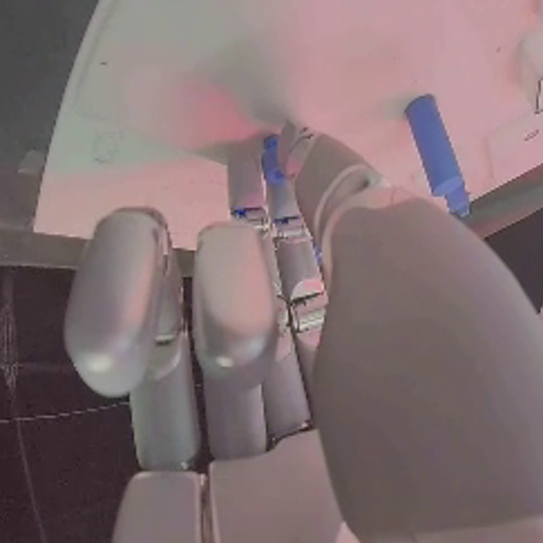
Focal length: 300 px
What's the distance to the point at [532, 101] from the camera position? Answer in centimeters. Somewhere near 11.8cm.
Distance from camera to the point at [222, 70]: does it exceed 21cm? nope
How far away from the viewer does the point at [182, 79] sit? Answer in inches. Approximately 4.3in.
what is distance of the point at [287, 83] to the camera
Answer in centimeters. 12.1cm or so.
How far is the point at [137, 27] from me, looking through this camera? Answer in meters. Roughly 0.086m from the viewpoint.
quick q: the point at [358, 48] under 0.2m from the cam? yep
